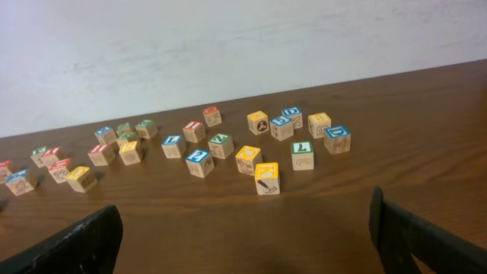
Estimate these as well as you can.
In the gripper's forward direction, the gap from the tips to the yellow-topped cube seen at column 249, row 155 measures 0.247 meters.
In the photo, the yellow-topped cube seen at column 249, row 155 is found to the right of the gripper.
